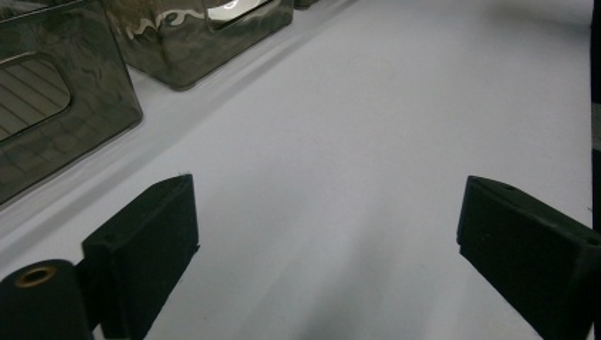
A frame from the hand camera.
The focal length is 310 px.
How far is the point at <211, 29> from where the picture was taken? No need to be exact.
21 centimeters

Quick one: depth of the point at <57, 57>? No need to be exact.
14 centimeters

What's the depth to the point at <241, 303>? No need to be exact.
13 centimeters

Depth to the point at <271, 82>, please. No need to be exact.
24 centimeters

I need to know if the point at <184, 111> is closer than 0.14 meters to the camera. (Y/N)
N

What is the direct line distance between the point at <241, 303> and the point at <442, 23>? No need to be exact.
35 centimeters

